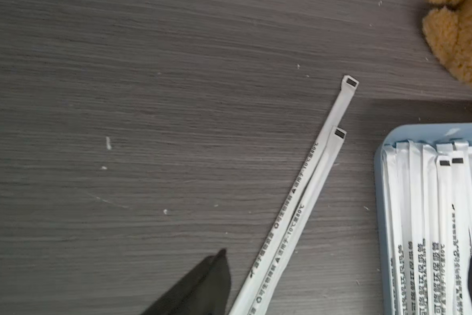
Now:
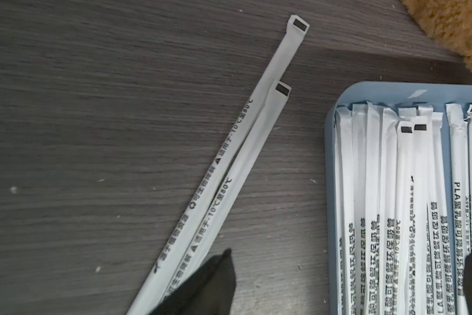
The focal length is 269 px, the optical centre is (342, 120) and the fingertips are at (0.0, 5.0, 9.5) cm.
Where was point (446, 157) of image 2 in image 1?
out of view
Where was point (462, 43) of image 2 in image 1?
out of view
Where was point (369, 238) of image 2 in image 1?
[416, 259]
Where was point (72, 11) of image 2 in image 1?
[201, 88]
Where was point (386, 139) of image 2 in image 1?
[427, 172]
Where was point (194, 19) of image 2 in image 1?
[276, 86]
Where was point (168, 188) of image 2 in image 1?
[259, 212]
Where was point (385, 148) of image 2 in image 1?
[427, 179]
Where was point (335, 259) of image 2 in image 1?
[387, 276]
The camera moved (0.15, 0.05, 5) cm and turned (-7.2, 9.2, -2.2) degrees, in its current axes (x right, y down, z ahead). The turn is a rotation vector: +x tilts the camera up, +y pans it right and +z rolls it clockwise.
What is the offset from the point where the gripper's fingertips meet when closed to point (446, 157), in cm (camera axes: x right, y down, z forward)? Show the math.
Match in image 1: out of view, so can't triangulate
Depth ≈ 24.4 cm
Right of the camera ≈ 9.4 cm
Down from the camera ≈ 3.1 cm
From the fingertips = (right, down, depth) − fingertips = (9.4, 3.1, 24.4) − (0.0, 5.0, 9.5) = (9.4, -1.9, 14.9) cm
Would the fingertips close on that exact spot? no
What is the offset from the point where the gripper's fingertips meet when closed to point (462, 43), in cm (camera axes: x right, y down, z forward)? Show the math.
Match in image 1: out of view, so can't triangulate
Depth ≈ 21.6 cm
Right of the camera ≈ 9.6 cm
Down from the camera ≈ -5.8 cm
From the fingertips = (right, down, depth) − fingertips = (9.6, -5.8, 21.6) − (0.0, 5.0, 9.5) = (9.6, -10.8, 12.1) cm
Would the fingertips close on that exact spot? no
